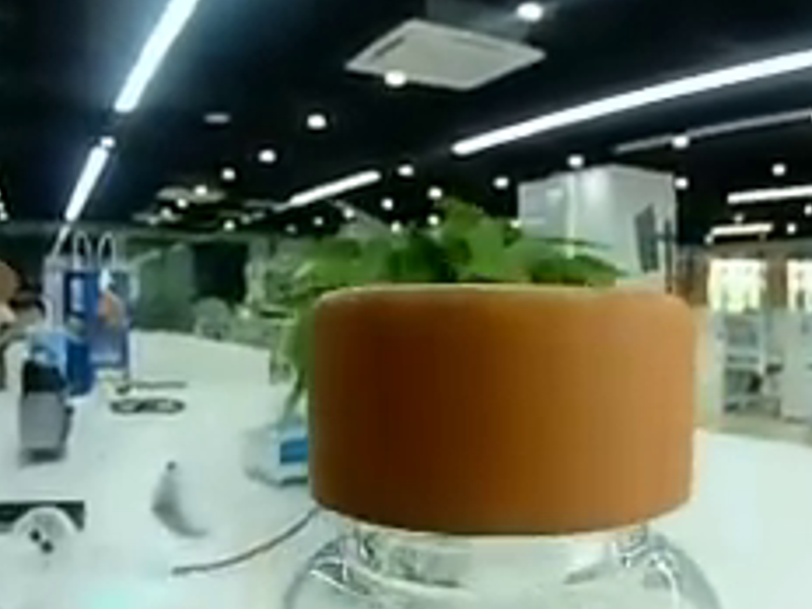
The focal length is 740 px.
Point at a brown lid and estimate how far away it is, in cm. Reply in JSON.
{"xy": [481, 411], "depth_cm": 7.4}
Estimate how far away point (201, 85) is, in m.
4.74
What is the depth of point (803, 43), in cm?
385.1
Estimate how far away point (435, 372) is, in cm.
7.5
